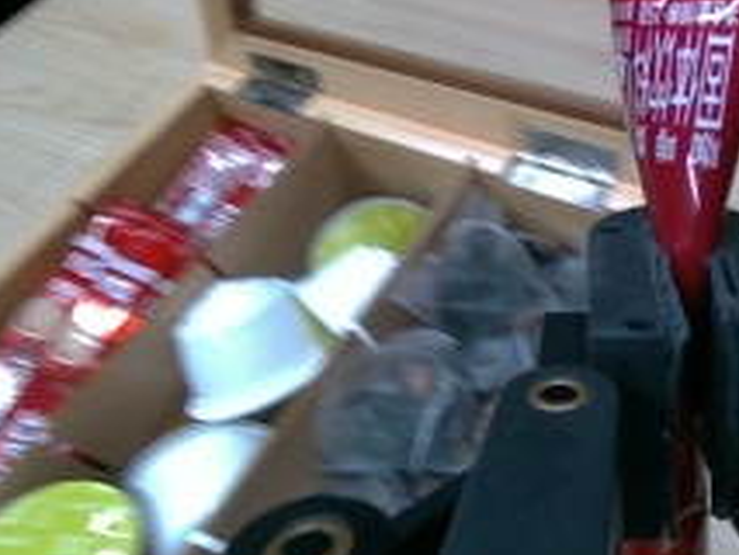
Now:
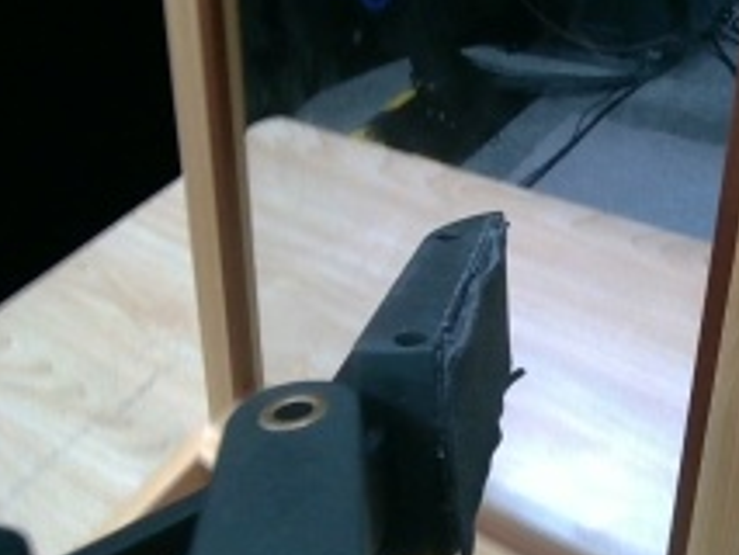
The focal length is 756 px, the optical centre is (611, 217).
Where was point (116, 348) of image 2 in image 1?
[104, 68]
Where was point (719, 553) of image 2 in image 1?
hidden
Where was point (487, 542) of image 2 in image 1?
[476, 94]
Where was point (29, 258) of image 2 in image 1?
out of view
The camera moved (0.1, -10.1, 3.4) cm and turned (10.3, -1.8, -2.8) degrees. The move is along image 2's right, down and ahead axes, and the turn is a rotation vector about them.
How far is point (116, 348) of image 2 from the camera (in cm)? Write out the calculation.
Match in image 1: (104, 68)
Lens distortion: small
Without the rotation = (104, 68) rotated by (-10.3, 1.8, 2.8) degrees = (152, 184)
Disparity in y = 184 − 348 = -164 px
Pixels from centre = 184 − 217 = -33 px
Depth = (focal length × move down − pixels from centre × move ahead) / disparity = (756 × (-10.1) − (-33) × 3.4) / (-164) = (-7635.6 − (-112.2)) / (-164) = -7523.4 / (-164) = 45.9 cm
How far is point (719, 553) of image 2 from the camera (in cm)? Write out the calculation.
Match in image 1: hidden, so can't triangulate
Depth ≈ 19.6 cm
